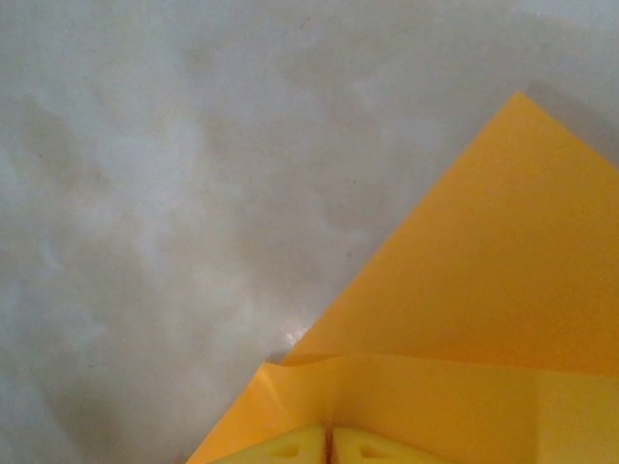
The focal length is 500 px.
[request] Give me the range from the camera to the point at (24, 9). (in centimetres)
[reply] 11.7 centimetres or so.
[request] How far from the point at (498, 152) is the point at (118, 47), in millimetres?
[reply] roughly 79 millimetres
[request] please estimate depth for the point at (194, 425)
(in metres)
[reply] The camera is 0.107 metres from the point at (194, 425).
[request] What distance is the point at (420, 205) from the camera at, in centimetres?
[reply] I'd say 7.8 centimetres.
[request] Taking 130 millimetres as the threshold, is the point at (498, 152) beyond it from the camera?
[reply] No.
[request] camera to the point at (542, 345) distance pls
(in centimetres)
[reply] Depth: 7.0 centimetres.
